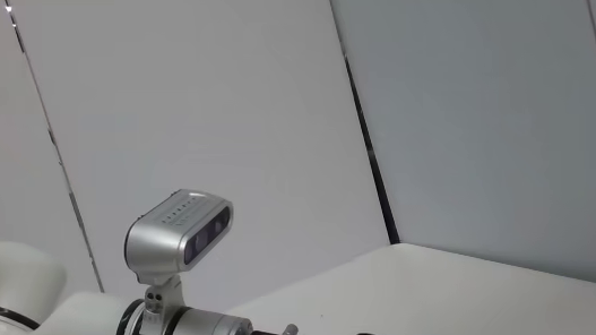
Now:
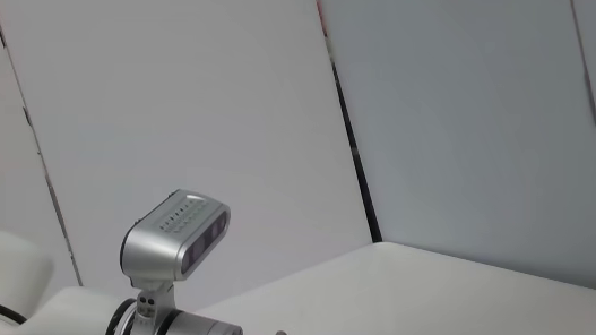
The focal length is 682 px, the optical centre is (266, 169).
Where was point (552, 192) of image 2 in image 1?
[571, 190]
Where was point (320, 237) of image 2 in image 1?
[338, 239]
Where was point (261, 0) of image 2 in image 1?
[276, 4]
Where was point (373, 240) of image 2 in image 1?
[391, 241]
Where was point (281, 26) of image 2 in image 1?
[295, 30]
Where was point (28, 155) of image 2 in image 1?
[49, 162]
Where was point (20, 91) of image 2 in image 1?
[40, 98]
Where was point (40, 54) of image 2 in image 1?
[59, 62]
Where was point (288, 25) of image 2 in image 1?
[303, 29]
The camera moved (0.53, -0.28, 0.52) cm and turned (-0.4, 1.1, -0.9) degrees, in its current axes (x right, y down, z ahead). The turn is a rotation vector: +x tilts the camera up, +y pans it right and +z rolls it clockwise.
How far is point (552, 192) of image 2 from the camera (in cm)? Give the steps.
In image 1: (571, 190)
Lens distortion: small
Corrected for the turn = (571, 190) rotated by (0.4, -1.1, 0.9) degrees = (555, 190)
Disparity in x = 555 − 552 = 3 px, too small to triangulate
Depth by eye ≈ 67.5 cm
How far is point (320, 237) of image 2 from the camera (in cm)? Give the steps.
In image 1: (338, 239)
Lens distortion: small
Corrected for the turn = (338, 239) rotated by (0.4, -1.1, 0.9) degrees = (324, 235)
Disparity in x = 324 − 320 = 4 px, too small to triangulate
Depth by eye ≈ 96.4 cm
